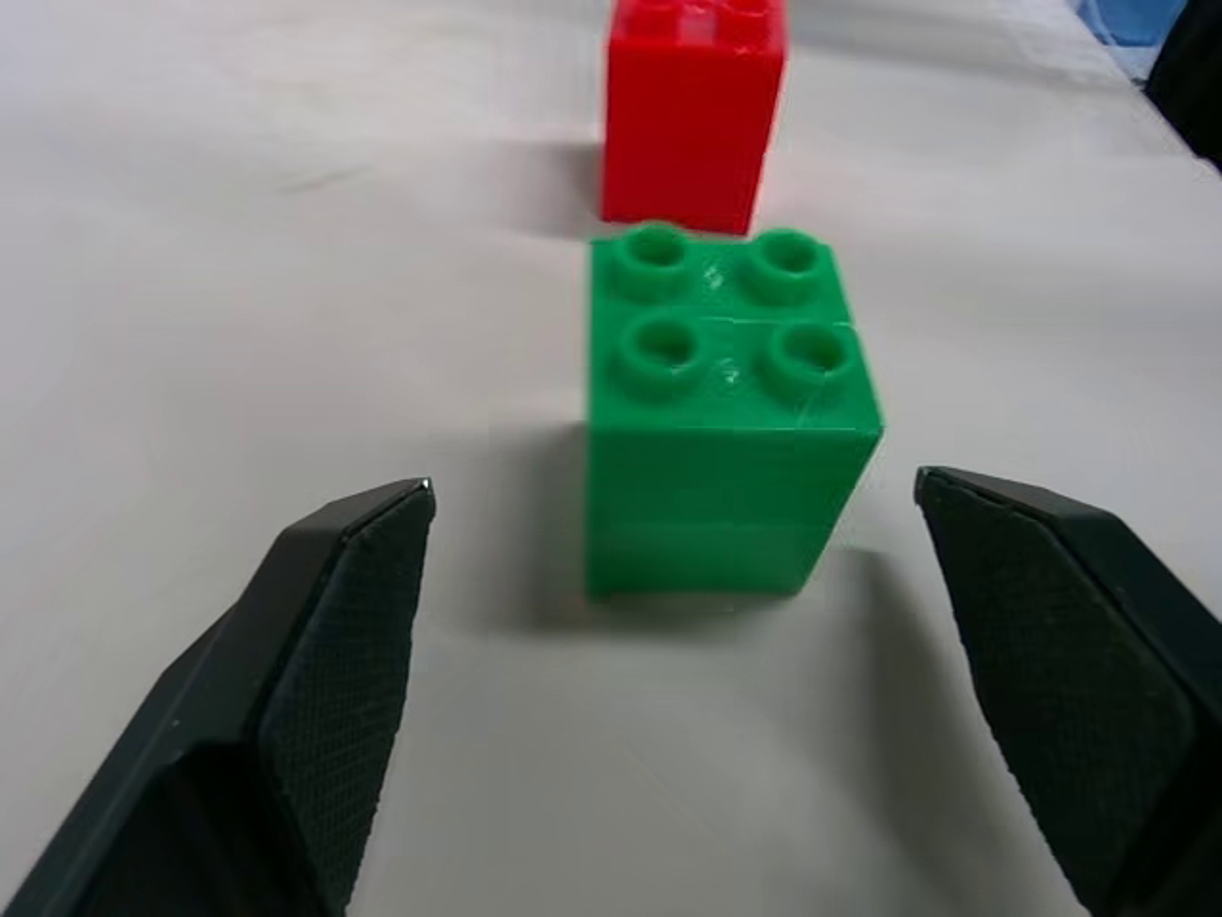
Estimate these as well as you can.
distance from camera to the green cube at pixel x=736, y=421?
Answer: 84 mm.
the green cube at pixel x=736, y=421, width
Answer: 33 mm.
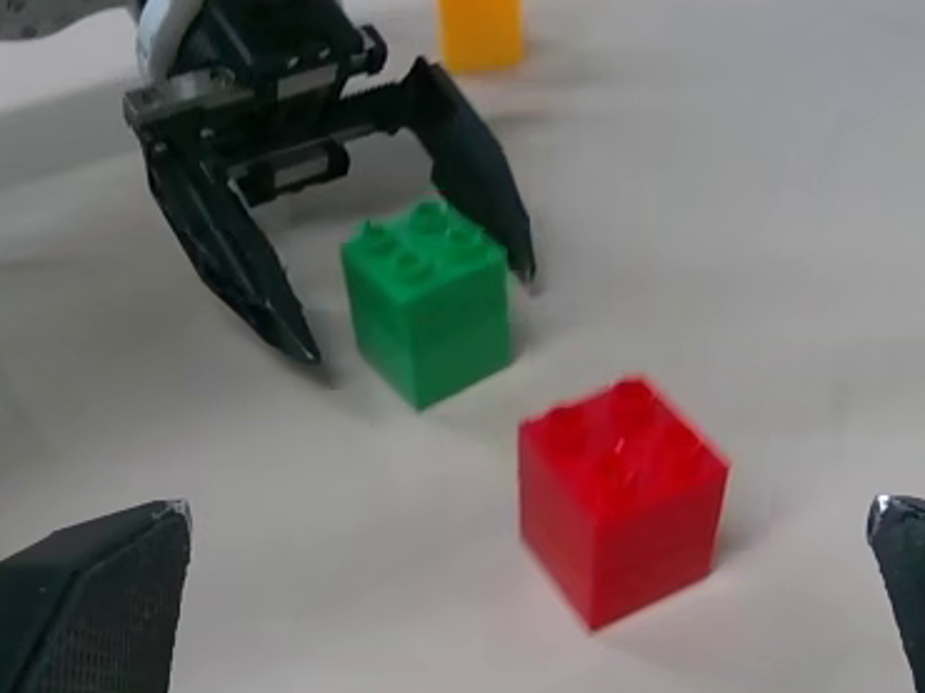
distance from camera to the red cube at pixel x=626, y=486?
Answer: 183 mm.
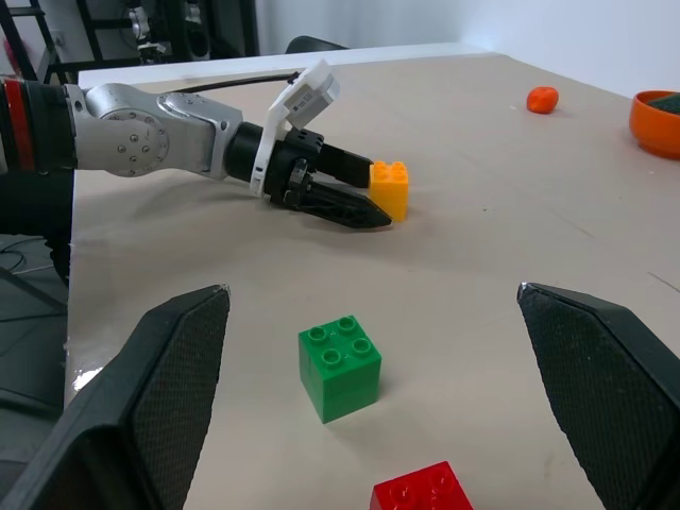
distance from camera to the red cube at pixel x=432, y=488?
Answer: 149 mm.
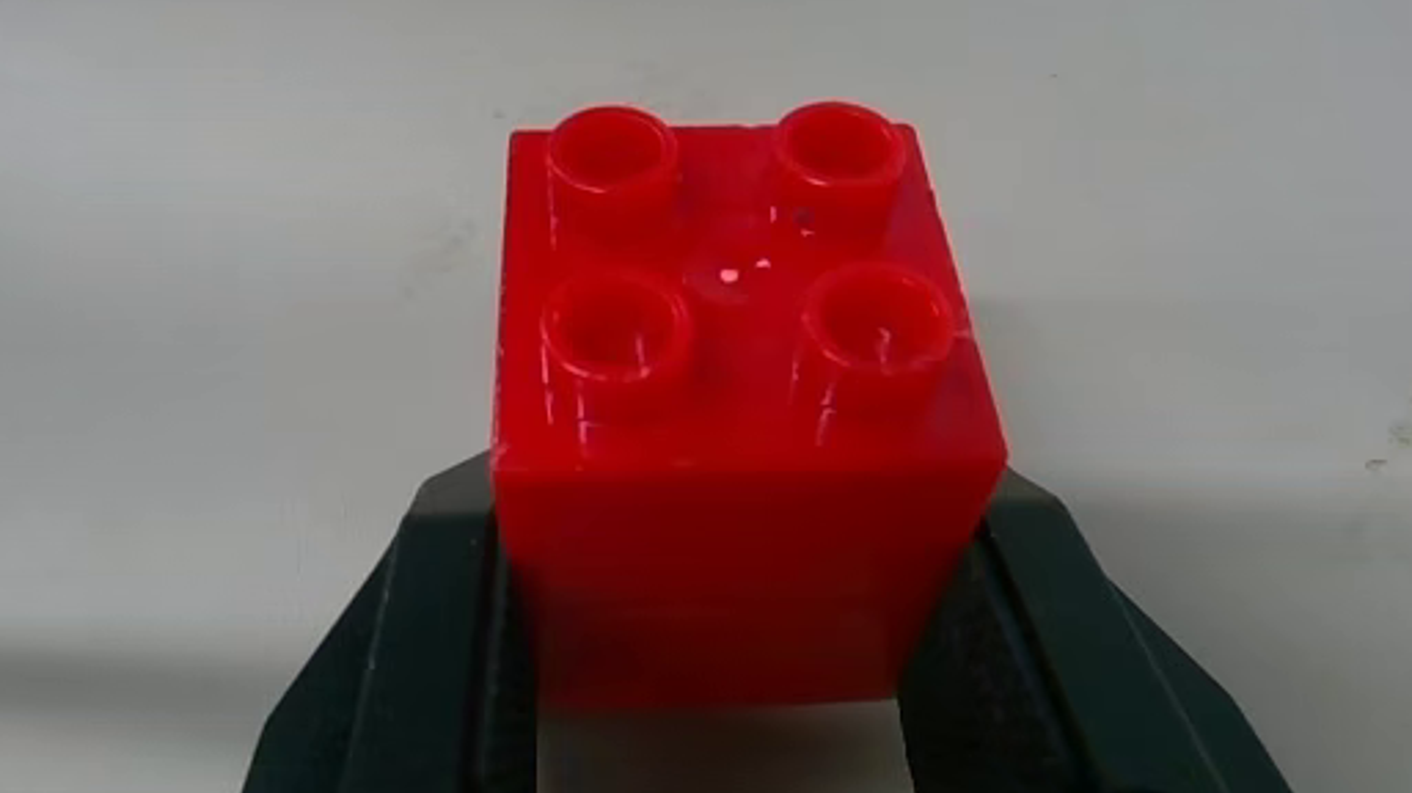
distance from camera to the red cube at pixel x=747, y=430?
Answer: 66 mm.
